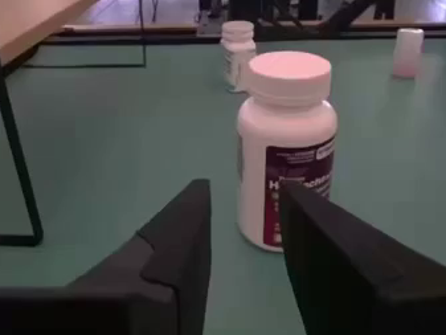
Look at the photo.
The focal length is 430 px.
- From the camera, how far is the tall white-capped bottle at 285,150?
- ~26.6 cm
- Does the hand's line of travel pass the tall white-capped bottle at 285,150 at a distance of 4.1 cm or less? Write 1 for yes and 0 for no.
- 0
